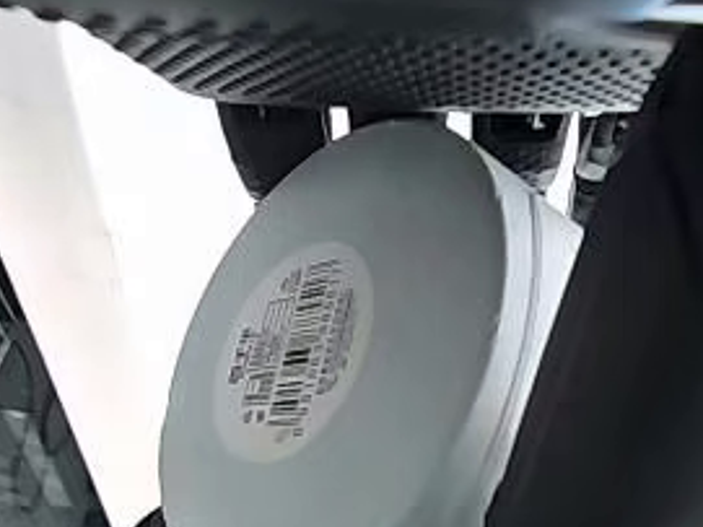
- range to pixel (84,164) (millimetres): 253
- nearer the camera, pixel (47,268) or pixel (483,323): pixel (483,323)
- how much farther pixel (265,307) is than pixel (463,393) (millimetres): 34
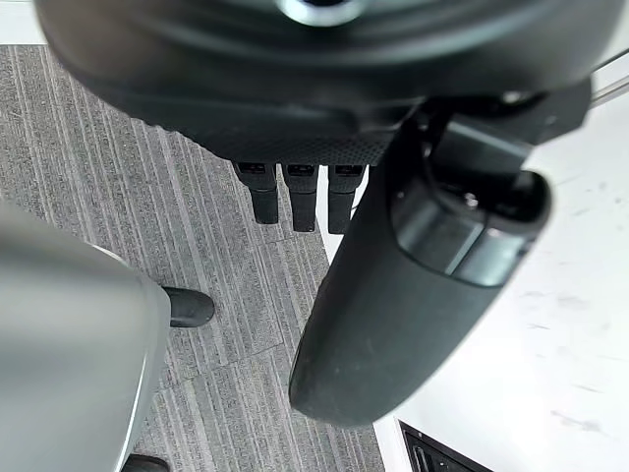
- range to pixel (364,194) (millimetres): 55
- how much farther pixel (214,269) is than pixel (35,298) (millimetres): 469
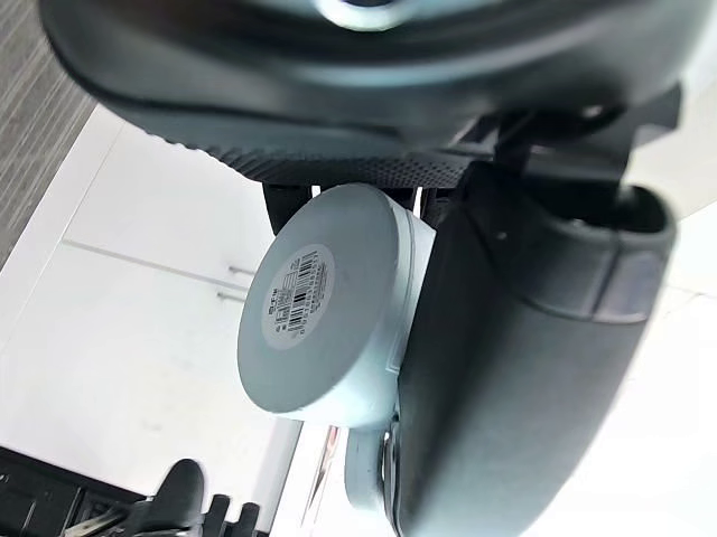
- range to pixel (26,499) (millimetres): 601
